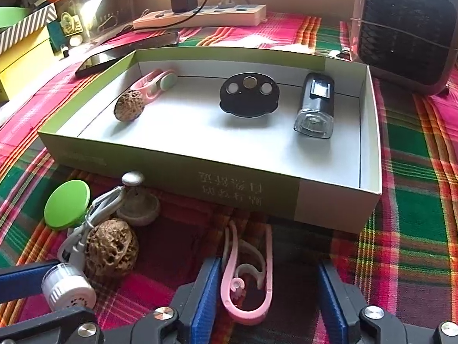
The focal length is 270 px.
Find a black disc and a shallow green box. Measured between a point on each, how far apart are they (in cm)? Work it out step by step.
Black disc: pixel (249, 94), depth ≈ 19.1 cm
Shallow green box: pixel (224, 182), depth ≈ 13.0 cm
Gap in the image plane ≈ 7.1 cm
Depth gap = 19.1 − 13.0 = 6.1 cm
Distance = √(gap in the image plane² + depth gap²) = √(7.1² + 6.1²) = 9.4 cm
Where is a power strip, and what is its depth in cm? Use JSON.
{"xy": [203, 17], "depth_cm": 37.3}
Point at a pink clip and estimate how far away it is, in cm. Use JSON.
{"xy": [246, 286], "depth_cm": 12.2}
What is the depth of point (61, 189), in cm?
12.1
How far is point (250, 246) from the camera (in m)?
0.14
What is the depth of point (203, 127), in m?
0.19
